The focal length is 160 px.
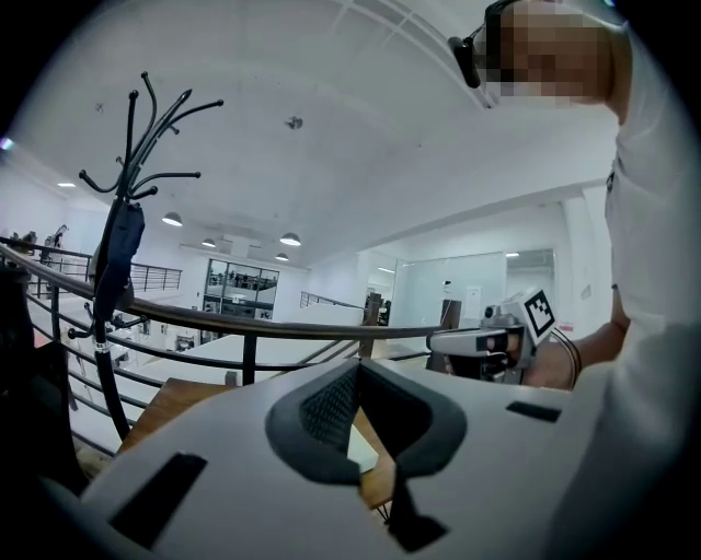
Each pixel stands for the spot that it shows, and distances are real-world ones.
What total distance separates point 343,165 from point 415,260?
300.6 cm

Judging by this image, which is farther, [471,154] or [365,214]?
[365,214]

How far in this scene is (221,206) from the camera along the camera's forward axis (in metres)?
4.253

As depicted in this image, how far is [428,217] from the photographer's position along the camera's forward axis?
1.794m

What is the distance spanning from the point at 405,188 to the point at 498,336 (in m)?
2.560

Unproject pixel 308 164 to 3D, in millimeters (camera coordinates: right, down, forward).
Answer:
(-866, -2287, 2831)

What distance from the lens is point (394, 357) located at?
1.124 metres

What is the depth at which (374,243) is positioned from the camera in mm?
2902

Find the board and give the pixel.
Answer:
(360, 438)

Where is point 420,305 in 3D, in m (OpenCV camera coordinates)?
(1.707, 0.652, 3.970)

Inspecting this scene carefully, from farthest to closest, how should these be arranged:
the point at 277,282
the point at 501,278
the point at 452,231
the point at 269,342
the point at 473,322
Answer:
the point at 277,282
the point at 452,231
the point at 473,322
the point at 501,278
the point at 269,342

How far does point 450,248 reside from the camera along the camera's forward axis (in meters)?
3.473

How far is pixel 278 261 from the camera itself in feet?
21.429

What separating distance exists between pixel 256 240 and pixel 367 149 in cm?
529.7

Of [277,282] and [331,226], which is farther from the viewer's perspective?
[277,282]

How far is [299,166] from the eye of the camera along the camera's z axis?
2.899 m

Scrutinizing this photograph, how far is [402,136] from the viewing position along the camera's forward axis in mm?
1964

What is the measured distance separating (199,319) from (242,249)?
6.138m
